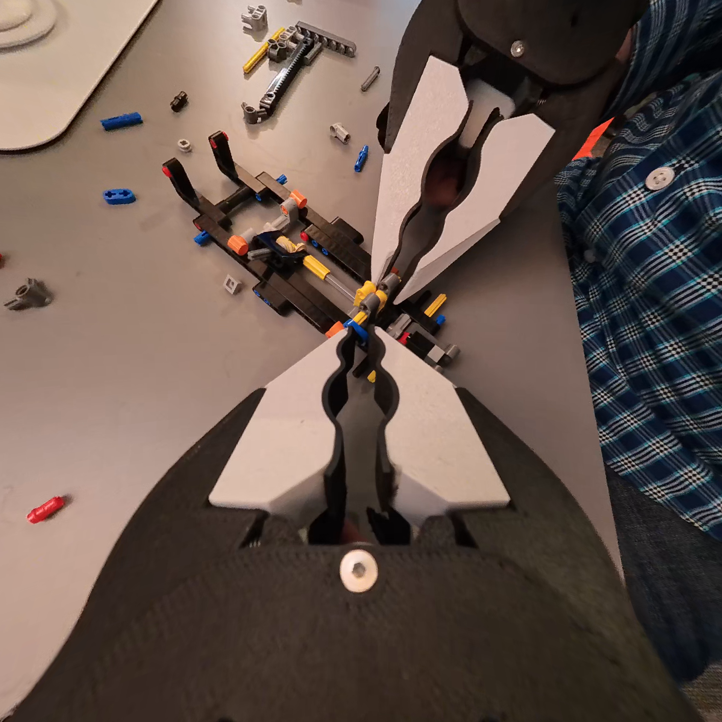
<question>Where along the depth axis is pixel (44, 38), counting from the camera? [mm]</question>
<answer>209 millimeters from the camera.</answer>
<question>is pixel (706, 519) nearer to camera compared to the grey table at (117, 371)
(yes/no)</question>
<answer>No.</answer>
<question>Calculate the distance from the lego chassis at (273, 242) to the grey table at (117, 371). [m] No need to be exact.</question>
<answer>About 0.10 meters, straight-line.</answer>
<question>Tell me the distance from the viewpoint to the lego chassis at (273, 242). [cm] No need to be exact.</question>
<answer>It's about 17 centimeters away.</answer>
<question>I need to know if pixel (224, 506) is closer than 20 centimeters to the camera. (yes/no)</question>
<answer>Yes.</answer>
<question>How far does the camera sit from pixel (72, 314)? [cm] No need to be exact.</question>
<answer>15 centimeters from the camera.</answer>
